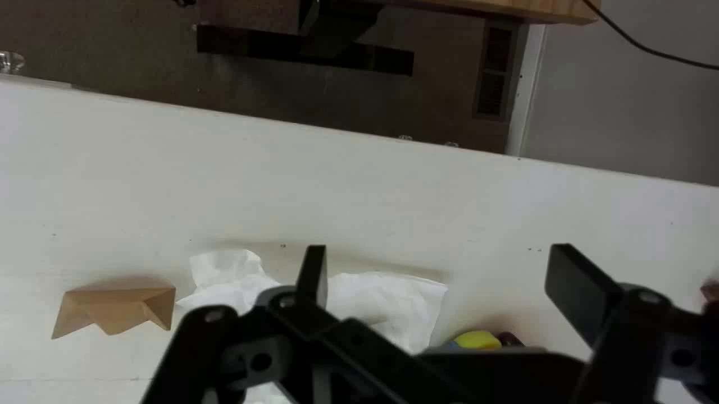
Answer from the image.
What depth would a depth sensor at the camera report for pixel (28,300)?
A) 54.1 centimetres
B) 25.6 centimetres
B
What depth would a depth sensor at the camera report for pixel (328,307)?
A) 29.9 centimetres
B) 15.9 centimetres
A
What depth would a depth sensor at the camera report for pixel (450,84)?
A) 137.8 centimetres
B) 81.8 centimetres
C) 48.6 centimetres
A
What depth would a depth sensor at the camera report for pixel (558,331)?
A) 35.0 centimetres
B) 21.2 centimetres
A
What depth would a depth sensor at the camera report for pixel (39,258)?
A) 14.7 centimetres
B) 25.3 centimetres
B
What depth would a depth sensor at the camera report for pixel (358,102)?
A) 72.0 centimetres
B) 133.3 centimetres
B
What's the depth to pixel (479,130)?
A) 142.6 centimetres
B) 88.5 centimetres
A
Tell me the distance between pixel (328,307) and pixel (479,130).
A) 62.6 centimetres
B) 249.9 centimetres
C) 125.1 centimetres
C
